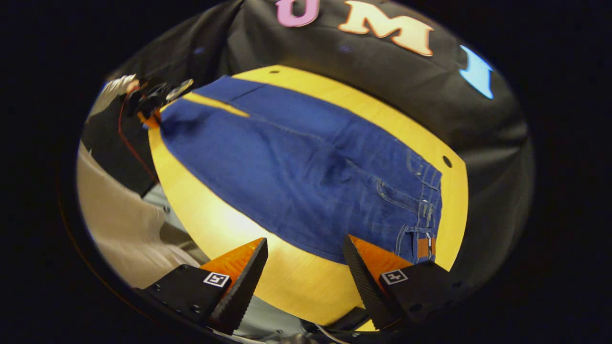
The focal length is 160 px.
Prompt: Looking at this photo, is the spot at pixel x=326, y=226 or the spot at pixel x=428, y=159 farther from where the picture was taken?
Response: spot at pixel x=428, y=159

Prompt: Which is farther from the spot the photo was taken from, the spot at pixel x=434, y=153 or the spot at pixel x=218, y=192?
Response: spot at pixel x=434, y=153

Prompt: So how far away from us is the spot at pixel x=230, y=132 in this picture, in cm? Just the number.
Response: 29.3

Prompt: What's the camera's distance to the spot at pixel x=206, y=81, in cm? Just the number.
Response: 68.8

